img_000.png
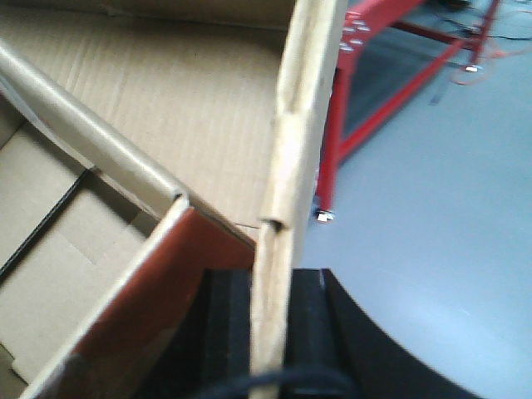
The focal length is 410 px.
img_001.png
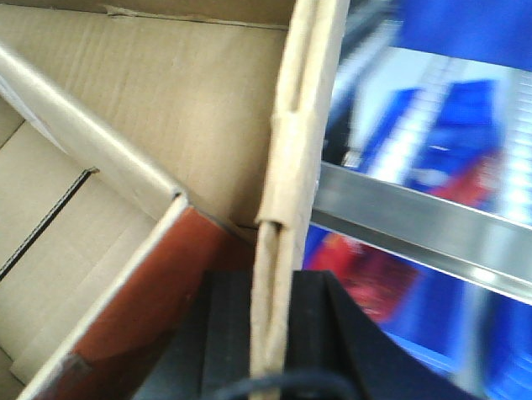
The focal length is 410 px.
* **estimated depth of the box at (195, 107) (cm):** 30.4
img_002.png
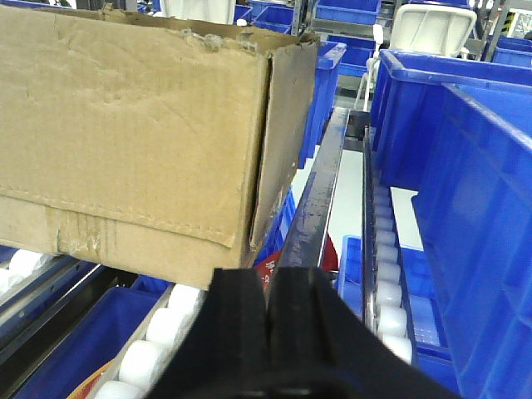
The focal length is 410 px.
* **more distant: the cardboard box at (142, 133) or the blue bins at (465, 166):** blue bins
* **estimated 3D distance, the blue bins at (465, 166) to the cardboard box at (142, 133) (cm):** 28.1
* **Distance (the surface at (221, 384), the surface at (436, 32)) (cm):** 262.5
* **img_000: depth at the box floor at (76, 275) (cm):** 28.6
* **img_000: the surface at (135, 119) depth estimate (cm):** 30.5
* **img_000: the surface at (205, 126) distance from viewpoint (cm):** 29.8
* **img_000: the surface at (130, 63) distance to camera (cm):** 32.1
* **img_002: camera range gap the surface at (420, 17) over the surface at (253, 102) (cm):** 205.0
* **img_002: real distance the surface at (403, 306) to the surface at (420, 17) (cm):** 232.5
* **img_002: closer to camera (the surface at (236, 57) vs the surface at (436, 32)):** surface at (236, 57)
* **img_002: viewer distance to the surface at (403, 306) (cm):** 38.4
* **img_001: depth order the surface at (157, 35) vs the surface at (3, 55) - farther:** surface at (157, 35)
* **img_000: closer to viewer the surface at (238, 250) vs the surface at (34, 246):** surface at (238, 250)
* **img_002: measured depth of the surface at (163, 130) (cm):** 28.7
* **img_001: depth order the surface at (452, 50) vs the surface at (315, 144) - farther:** surface at (452, 50)
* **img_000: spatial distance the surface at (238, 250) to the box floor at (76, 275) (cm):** 16.5
